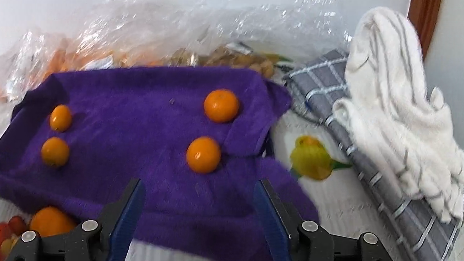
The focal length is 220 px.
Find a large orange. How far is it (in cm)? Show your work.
Position in the image: (222, 103)
Endpoints: (203, 106), (239, 106)
Apparent span = 239 − 203 = 36 px
Real span ≈ 4.0 cm
Distance from the camera = focal length × real span / apparent span = 220 × 4.0 / 36 = 24.4 cm
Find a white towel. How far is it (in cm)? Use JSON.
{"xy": [380, 71], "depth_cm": 18.4}
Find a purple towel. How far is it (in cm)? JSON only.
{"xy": [136, 121], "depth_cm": 26.2}
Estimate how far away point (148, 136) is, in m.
0.24
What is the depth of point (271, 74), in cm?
31.5
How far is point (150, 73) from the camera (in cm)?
29.2
